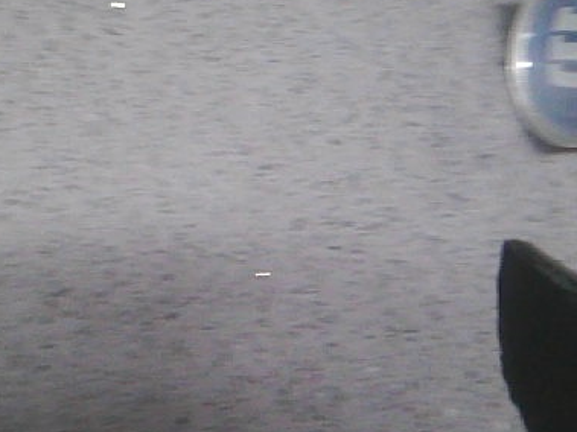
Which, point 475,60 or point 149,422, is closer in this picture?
point 149,422

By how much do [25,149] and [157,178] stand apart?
0.048m

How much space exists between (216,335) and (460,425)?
91mm

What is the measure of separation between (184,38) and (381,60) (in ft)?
0.279

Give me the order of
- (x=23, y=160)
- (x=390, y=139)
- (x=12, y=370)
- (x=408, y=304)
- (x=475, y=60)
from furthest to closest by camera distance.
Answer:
1. (x=475, y=60)
2. (x=390, y=139)
3. (x=408, y=304)
4. (x=23, y=160)
5. (x=12, y=370)

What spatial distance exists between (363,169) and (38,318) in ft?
0.437

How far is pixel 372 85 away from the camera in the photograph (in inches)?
12.28

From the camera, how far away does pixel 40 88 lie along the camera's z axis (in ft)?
0.883

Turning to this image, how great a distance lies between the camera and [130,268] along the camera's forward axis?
258 millimetres

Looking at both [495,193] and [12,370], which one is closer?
[12,370]

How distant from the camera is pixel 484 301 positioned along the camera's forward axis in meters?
0.294

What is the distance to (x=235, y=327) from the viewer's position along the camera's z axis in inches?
10.33

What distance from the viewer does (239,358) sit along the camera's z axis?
25.9 cm

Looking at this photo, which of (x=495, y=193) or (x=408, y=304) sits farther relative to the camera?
(x=495, y=193)

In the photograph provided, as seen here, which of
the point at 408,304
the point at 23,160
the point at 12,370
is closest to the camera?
the point at 12,370

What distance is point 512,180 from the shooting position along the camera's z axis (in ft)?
1.035

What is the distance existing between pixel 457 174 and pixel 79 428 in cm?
17.3

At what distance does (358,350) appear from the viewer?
0.273 m

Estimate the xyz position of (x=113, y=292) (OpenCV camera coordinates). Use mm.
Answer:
(-59, 26, 254)

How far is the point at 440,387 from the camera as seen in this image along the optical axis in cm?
27.8

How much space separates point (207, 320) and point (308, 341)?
3.6 centimetres

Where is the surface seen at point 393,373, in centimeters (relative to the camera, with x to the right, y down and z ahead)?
(3.7, 5.5, 27.4)

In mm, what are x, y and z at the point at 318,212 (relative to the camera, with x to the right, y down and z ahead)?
(11, -2, 286)
